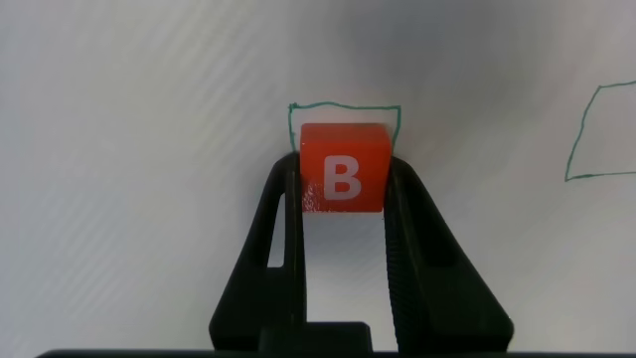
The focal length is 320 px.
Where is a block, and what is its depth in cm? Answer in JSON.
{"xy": [345, 148], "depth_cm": 10.6}
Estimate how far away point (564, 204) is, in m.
0.14
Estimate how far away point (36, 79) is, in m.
0.10
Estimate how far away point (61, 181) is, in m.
0.12
